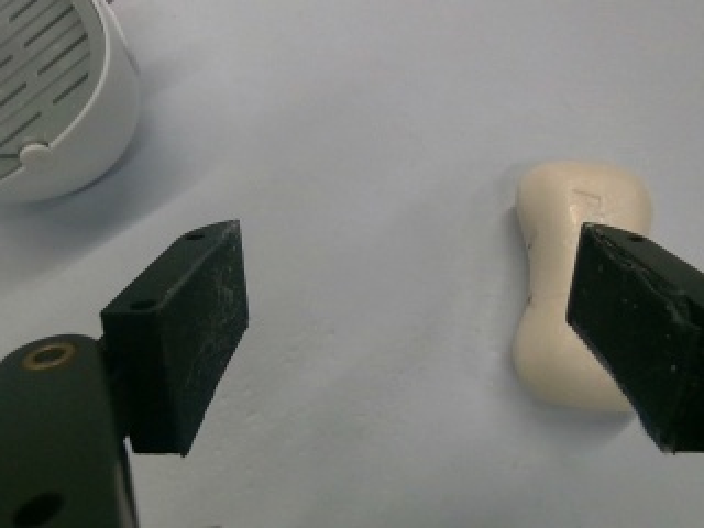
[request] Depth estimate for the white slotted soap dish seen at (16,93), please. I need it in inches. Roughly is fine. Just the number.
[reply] 8
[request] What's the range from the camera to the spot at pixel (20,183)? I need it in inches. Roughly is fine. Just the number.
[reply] 7
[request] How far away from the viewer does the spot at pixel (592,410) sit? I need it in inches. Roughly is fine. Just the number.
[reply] 7
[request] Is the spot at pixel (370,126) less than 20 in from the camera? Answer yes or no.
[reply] Yes
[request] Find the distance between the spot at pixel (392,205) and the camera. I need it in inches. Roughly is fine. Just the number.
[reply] 8
